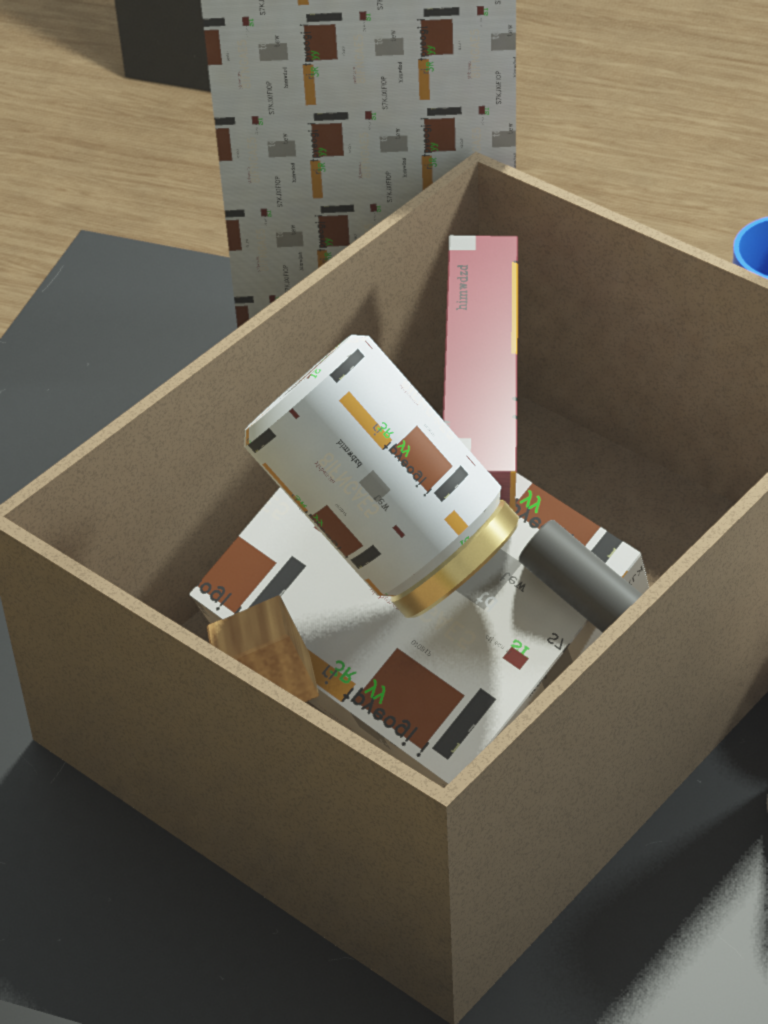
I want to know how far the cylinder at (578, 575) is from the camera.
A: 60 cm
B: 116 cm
B: 116 cm

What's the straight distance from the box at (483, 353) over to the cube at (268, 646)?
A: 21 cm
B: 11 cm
A: 21 cm

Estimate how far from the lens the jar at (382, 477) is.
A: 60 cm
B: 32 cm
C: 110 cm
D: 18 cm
C: 110 cm

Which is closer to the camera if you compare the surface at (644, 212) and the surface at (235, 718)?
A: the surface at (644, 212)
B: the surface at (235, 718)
B: the surface at (235, 718)

